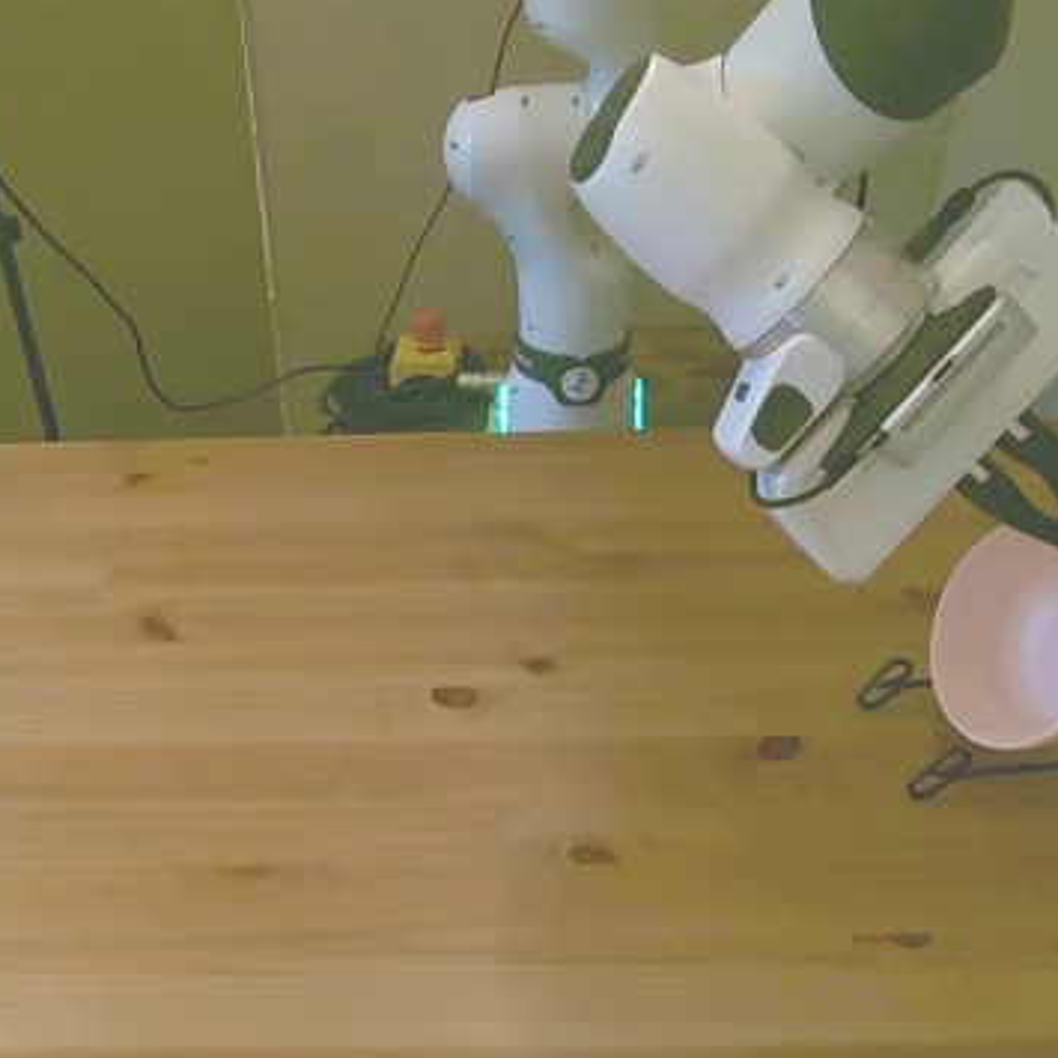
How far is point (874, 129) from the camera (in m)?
0.56
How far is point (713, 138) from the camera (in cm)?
54.0
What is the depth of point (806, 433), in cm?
57.3
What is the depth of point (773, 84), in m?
0.57
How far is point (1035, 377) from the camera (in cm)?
56.7
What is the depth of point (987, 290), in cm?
56.5
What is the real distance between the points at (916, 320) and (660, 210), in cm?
13.5
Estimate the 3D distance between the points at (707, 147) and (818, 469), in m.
0.17
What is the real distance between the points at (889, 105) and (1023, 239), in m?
0.09
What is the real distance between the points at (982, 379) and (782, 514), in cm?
11.3
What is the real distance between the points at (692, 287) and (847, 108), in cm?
10.7
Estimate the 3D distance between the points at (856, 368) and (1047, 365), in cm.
9.8
